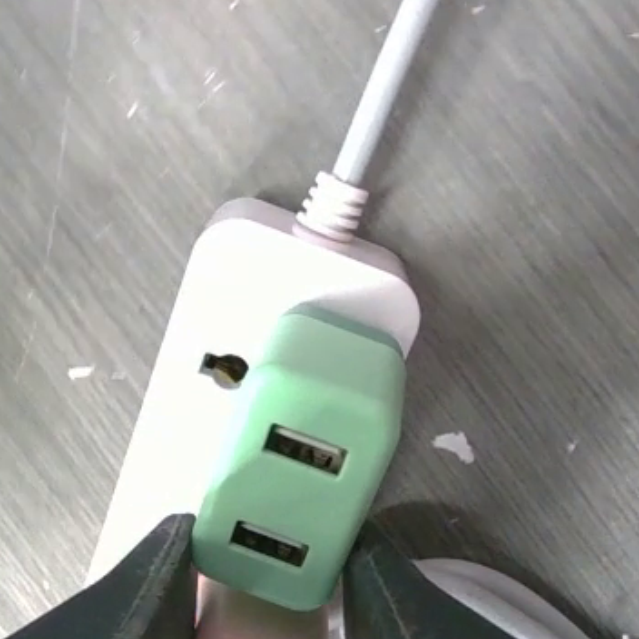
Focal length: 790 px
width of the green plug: 1.0in
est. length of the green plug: 2.0in
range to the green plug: 4.9in
